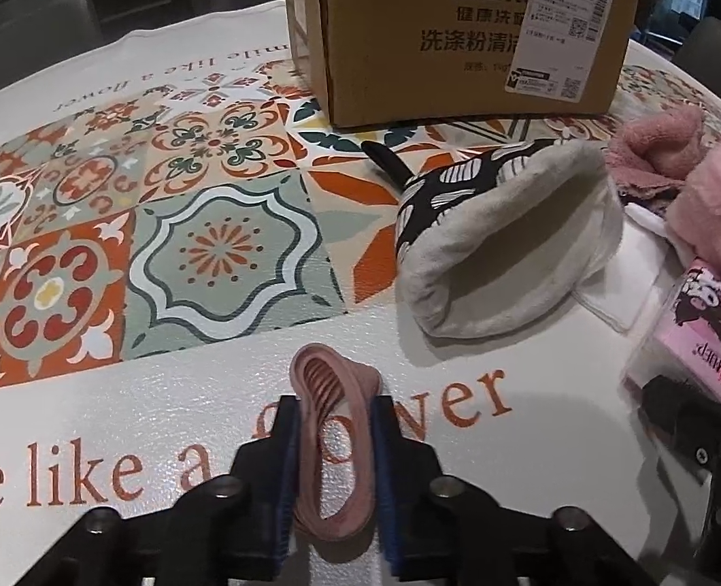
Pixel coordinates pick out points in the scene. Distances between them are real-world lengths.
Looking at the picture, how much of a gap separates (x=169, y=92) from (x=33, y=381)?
0.265 metres

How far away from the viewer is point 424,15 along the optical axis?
18.7 centimetres

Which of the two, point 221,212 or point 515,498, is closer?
point 515,498

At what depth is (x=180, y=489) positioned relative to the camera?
0.365 ft

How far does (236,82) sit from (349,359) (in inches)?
10.67

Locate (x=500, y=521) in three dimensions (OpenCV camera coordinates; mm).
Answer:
(27, 43, 67)

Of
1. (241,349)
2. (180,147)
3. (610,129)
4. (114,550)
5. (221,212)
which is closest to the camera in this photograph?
(114,550)

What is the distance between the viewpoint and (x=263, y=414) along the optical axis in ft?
0.424

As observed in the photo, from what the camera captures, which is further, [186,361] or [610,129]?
[610,129]

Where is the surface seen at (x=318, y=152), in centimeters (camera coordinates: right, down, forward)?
(-2.3, -7.8, 22.4)

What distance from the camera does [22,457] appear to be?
4.31 inches

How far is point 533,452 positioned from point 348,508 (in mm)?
62

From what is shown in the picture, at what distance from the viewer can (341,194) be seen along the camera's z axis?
199mm

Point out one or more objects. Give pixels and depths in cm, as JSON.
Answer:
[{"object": "fleece-lined patterned mitt", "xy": [509, 246], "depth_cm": 13.7}]

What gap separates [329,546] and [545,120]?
0.290 m

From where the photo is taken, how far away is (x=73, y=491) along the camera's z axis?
0.105 m

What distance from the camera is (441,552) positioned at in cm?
6.5

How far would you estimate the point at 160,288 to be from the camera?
161 millimetres
